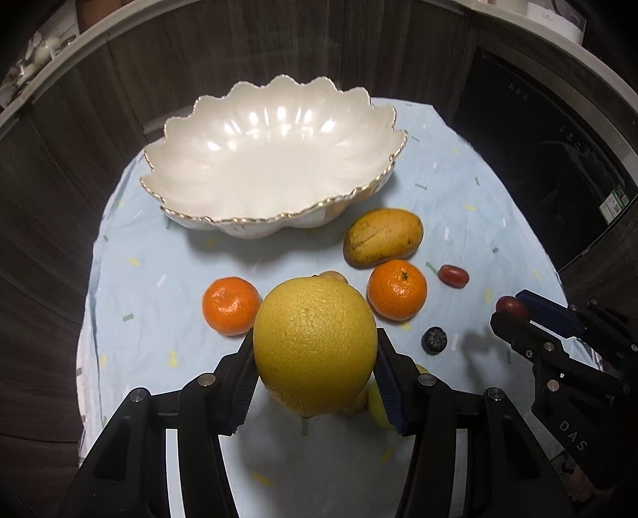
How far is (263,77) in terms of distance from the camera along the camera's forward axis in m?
0.481

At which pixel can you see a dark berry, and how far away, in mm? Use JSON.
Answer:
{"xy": [434, 340], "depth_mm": 170}

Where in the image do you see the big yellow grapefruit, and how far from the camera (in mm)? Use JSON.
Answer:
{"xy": [315, 345], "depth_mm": 79}

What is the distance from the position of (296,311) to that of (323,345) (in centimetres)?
1.5

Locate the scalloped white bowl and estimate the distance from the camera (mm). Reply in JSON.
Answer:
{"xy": [199, 120], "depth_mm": 258}

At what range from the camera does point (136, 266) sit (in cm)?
20.7

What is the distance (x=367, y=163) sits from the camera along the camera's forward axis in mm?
248

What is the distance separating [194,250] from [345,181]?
0.562 ft

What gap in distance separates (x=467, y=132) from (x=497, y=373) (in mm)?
772

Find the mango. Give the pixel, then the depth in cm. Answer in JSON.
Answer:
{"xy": [383, 237], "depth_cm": 19.4}

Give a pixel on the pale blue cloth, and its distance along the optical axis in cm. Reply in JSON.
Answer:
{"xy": [140, 287], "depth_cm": 19.7}

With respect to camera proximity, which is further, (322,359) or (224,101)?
(224,101)

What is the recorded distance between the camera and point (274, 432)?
14.8 centimetres

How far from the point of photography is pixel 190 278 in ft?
0.672

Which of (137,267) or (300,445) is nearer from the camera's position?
(300,445)

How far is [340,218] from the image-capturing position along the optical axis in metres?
0.236

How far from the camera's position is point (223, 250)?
0.720 feet

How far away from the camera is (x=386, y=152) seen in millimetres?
219

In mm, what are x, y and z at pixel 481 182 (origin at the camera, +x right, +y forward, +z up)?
(223, 262, 121)

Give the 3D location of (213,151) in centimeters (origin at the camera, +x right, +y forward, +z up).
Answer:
(-13.6, 27.6, 15.9)

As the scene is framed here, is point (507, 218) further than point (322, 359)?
Yes

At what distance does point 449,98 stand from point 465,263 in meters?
0.739
